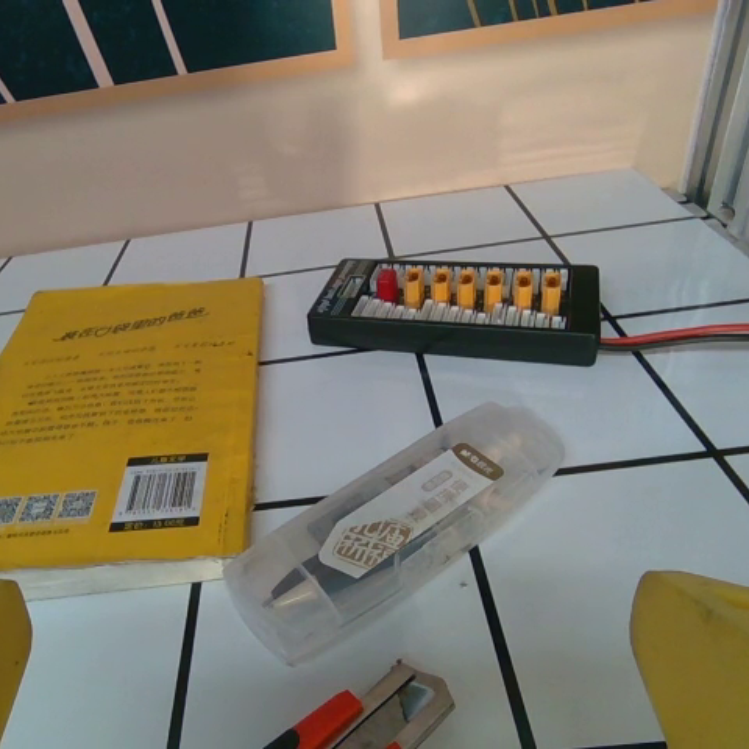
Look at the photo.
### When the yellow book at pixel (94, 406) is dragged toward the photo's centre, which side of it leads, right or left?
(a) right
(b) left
a

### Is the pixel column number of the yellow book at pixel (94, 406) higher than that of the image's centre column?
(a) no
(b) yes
a

